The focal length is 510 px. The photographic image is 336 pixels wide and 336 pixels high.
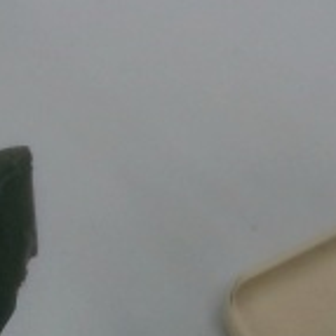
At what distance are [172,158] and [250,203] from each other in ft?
0.133

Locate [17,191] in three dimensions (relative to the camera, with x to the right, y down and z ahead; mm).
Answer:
(-25, 4, 87)

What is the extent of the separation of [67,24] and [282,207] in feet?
0.524

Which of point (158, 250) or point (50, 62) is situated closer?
point (158, 250)

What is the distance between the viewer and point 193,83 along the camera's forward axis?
0.261 metres

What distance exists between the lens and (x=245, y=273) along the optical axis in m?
0.196

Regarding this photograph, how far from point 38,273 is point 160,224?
0.052m

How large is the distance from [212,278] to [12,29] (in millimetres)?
180

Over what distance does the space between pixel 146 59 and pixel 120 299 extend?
131mm

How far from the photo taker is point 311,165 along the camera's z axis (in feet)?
0.759

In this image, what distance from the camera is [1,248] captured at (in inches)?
3.15

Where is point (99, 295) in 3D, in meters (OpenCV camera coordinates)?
(-0.026, 0.048, 0.197)

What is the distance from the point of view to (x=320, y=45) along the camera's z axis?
0.912 feet

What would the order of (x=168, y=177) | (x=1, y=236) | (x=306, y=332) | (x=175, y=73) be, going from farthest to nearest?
1. (x=175, y=73)
2. (x=168, y=177)
3. (x=306, y=332)
4. (x=1, y=236)

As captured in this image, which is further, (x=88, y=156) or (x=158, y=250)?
(x=88, y=156)

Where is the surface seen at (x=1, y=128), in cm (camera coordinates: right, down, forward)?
(-7.9, -1.9, 24.3)

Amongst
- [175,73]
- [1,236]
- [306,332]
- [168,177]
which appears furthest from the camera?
[175,73]

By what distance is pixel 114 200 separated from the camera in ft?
0.725

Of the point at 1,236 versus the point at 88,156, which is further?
the point at 88,156

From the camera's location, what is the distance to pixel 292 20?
0.955 feet

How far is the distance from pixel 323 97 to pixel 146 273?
0.418ft

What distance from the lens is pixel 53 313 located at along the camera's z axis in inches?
7.60

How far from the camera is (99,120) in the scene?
24.6cm
